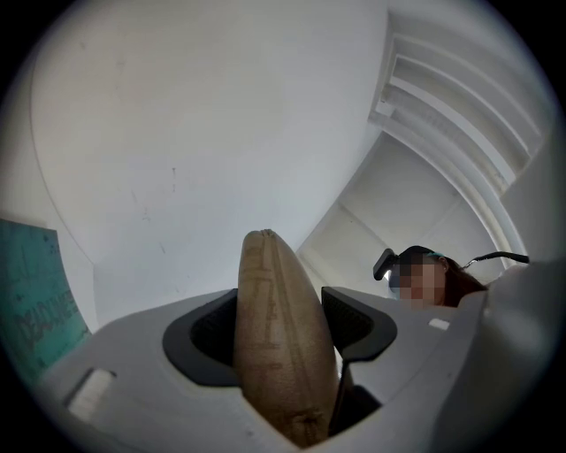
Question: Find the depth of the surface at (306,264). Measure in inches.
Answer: Approximately 125.1in.

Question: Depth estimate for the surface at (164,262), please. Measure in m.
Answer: Estimated at 0.434m.

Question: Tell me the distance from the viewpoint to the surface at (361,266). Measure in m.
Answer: Looks like 2.273m.

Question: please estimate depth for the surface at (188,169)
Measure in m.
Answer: About 0.292m.

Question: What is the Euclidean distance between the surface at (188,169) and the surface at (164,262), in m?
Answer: About 0.408m.

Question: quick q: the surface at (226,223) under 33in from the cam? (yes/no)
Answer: yes

